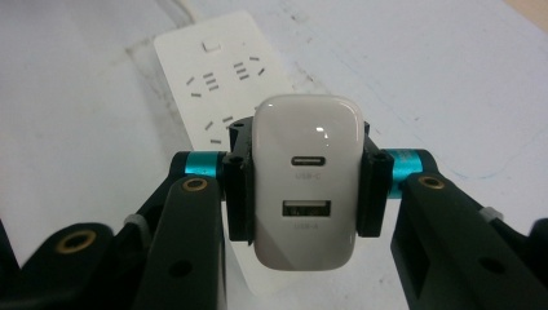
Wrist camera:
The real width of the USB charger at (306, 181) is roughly 3 cm.
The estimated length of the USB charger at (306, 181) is 6 cm.
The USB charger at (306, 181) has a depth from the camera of 9 cm.
